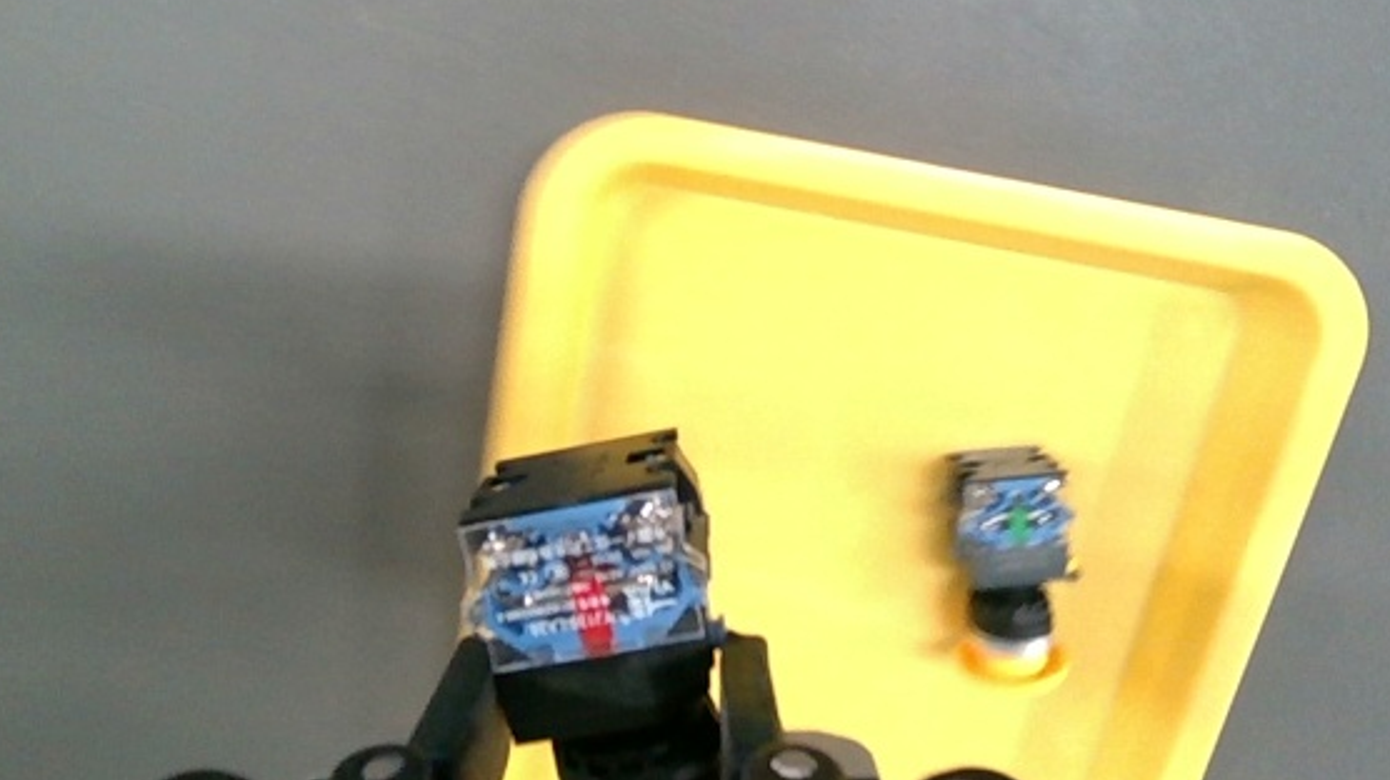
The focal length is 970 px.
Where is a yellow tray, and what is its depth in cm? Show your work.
Location: (838, 316)
Edges: (507, 320), (1278, 575)
Apparent size = √((1278 - 507)² + (575 - 320)²) = 812 px
Actual size ≈ 26.8 cm
Distance from the camera = focal length · actual size / apparent size = 970 · 26.8 / 812 = 32.0 cm
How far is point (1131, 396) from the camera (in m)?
0.334
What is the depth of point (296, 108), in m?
0.318
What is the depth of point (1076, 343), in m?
0.329
